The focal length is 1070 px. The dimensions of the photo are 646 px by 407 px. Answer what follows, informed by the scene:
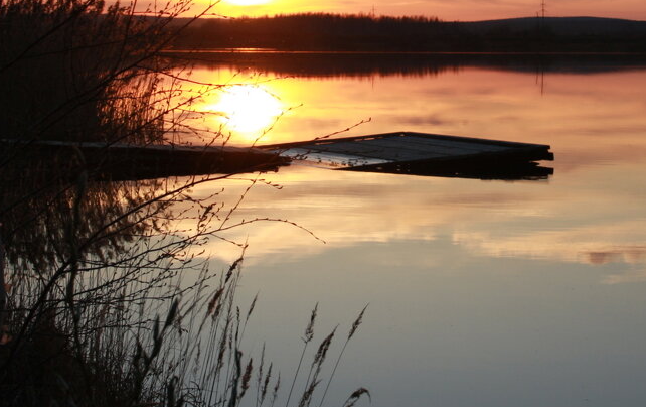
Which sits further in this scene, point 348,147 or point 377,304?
point 348,147

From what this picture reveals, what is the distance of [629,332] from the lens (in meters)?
6.36

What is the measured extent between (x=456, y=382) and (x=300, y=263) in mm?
2699

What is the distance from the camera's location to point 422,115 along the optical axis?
21452 millimetres

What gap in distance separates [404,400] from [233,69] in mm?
28914

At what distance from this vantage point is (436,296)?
7.11m

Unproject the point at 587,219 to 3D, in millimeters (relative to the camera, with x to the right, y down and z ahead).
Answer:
(2496, 146, 10084)

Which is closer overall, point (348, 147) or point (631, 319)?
point (631, 319)

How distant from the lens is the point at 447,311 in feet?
22.1

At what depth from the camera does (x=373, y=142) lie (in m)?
15.2

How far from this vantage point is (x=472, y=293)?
284 inches

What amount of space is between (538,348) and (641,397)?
840mm

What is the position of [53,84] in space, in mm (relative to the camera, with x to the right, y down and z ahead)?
(-2755, -1221, 10867)

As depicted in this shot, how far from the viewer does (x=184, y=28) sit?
3.38 metres

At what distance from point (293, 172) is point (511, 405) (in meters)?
8.14

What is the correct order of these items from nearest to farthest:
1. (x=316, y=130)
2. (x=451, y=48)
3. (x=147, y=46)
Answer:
1. (x=147, y=46)
2. (x=316, y=130)
3. (x=451, y=48)

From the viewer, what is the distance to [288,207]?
34.4 feet

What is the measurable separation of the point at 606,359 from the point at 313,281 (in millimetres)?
2270

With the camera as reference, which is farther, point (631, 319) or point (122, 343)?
point (631, 319)

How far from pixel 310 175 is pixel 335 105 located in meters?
11.1

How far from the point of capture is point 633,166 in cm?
1390

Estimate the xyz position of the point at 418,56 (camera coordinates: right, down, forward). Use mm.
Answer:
(5643, -8687, 62955)

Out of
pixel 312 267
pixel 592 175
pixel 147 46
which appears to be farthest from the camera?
pixel 592 175
